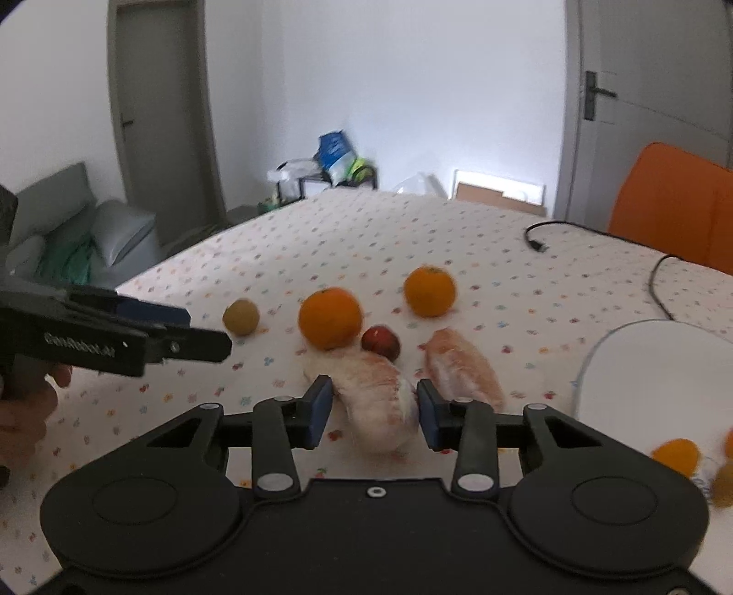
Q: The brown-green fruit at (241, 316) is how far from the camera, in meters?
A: About 0.233 meters from the camera.
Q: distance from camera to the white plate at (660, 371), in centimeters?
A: Roughly 16.0 centimeters.
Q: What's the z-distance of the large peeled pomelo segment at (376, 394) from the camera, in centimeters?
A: Looks like 12.6 centimeters.
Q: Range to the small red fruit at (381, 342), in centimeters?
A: I'd say 20.2 centimeters.
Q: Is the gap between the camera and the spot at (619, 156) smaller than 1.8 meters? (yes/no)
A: Yes.
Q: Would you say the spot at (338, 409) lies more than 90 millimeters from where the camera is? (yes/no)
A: Yes.
